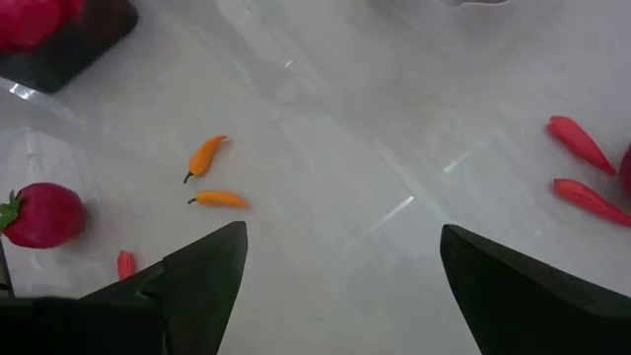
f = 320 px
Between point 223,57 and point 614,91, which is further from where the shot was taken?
point 223,57
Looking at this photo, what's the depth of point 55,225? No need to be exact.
13 in
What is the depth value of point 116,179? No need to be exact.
15 in
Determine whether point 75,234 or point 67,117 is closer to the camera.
point 75,234
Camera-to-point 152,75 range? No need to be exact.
16 in
